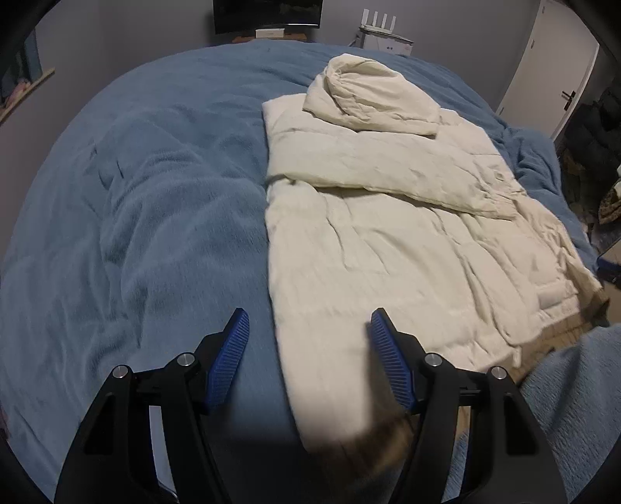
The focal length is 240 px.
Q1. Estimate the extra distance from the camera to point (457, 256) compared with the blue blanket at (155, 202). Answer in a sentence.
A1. The offset in depth of point (457, 256) relative to the blue blanket at (155, 202) is 54 millimetres.

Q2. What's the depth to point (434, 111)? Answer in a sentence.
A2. From where the picture was taken, point (434, 111) is about 378 millimetres away.

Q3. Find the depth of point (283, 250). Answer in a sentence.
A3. From the viewpoint of this photo, point (283, 250) is 153 millimetres away.

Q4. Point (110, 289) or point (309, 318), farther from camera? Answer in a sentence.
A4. Checking point (110, 289) against point (309, 318), the farther from the camera turns out to be point (110, 289).

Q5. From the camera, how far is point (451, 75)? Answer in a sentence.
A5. The photo places point (451, 75) at a depth of 689 millimetres.

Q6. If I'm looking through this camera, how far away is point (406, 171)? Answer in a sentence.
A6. The estimated depth of point (406, 171) from the camera is 298 millimetres.

